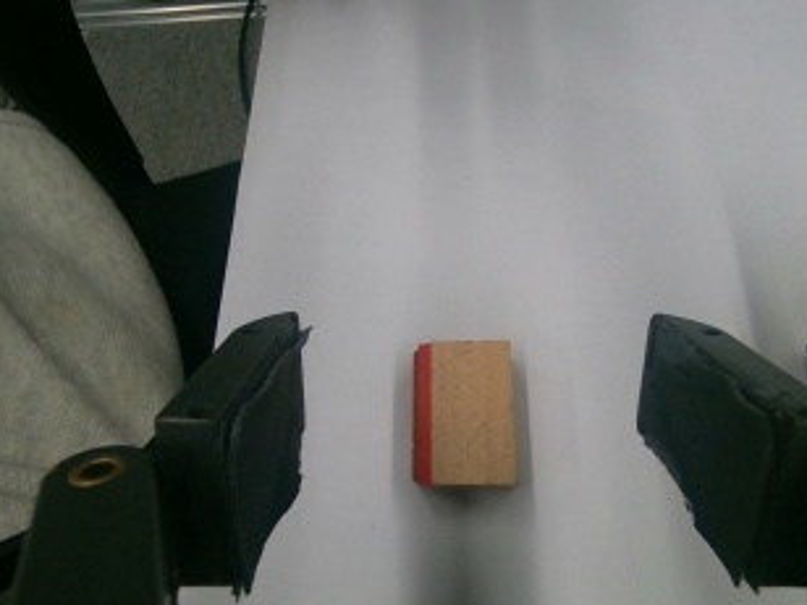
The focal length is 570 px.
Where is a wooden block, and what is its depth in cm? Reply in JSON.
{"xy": [465, 441], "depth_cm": 13.7}
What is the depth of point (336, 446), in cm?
15.5
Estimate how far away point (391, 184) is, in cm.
18.1
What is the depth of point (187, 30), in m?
1.09
